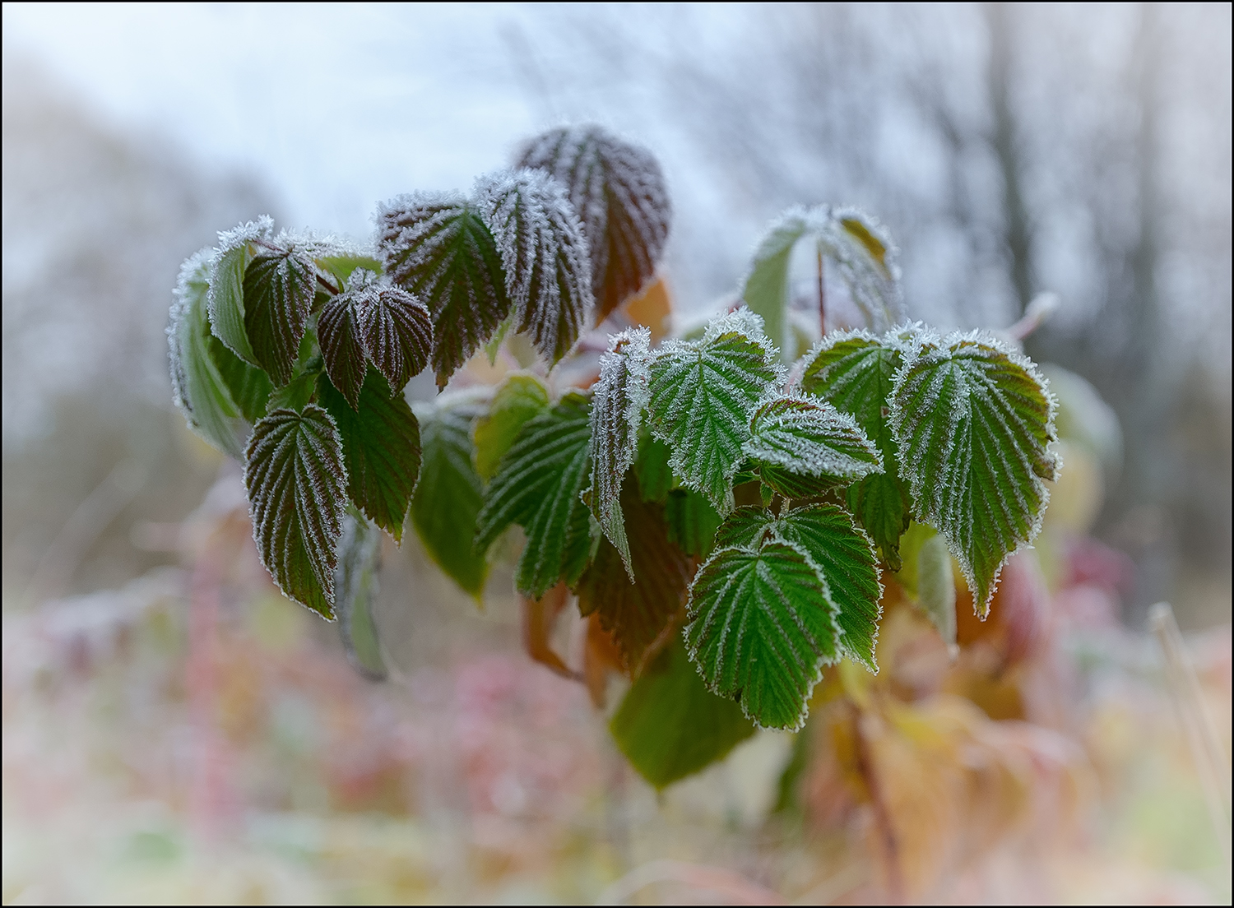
is point column 280, row 462 behind the plant stem at column 821, row 295 depth-wise
No.
Any idea how far point column 661, row 673 is from the plant stem at column 821, row 295? Answer in a sentence.
I get 5.0 inches.
At what distance from the camera does point column 466, row 303 appear? Answer in a sentence.
The camera is 10.1 inches from point column 466, row 303.
How far from the camera would you say point column 661, row 673 is? Tell me briefly.
Close to 13.4 inches.
